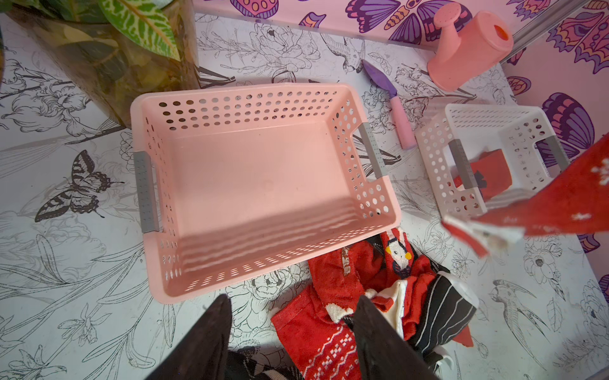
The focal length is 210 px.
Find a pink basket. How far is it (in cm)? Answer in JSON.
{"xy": [254, 177], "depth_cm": 32.7}
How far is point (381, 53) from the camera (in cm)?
49.7
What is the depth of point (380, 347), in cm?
6.8
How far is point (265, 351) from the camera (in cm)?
27.3
